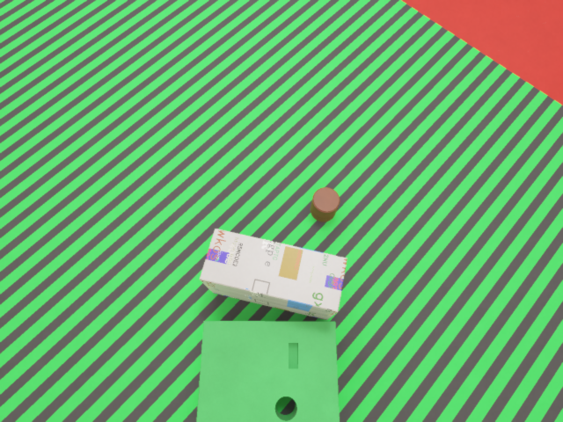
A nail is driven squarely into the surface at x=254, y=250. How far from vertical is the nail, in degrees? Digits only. 0
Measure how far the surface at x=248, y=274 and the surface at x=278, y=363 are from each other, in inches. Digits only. 3.5
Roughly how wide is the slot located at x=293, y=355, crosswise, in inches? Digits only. 0.4
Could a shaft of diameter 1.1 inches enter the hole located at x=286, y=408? nope
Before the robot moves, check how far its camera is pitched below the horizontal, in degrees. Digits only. 70
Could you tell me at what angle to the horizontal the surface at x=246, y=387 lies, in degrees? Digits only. 0
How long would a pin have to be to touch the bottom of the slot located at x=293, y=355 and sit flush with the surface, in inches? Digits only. 0.3
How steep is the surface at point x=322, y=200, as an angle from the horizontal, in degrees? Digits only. 0
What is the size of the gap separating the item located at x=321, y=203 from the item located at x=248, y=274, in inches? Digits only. 2.2
